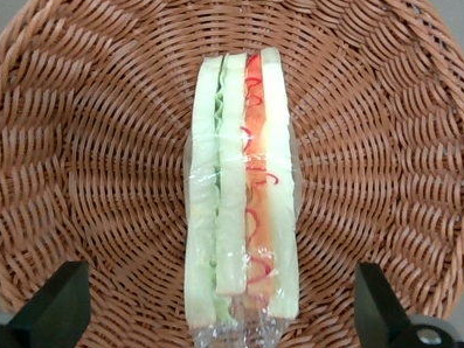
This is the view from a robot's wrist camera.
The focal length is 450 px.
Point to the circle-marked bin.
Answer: I'd need a view that shows the circle-marked bin, and this one doesn't.
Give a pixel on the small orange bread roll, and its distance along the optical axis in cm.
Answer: I can't spot any small orange bread roll.
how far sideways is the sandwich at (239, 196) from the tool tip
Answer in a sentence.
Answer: Centering the tool tip on the sandwich at (239, 196) calls for a sideways translation of 0.3 centimetres right.
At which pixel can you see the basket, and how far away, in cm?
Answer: (59, 132), 28.7 centimetres
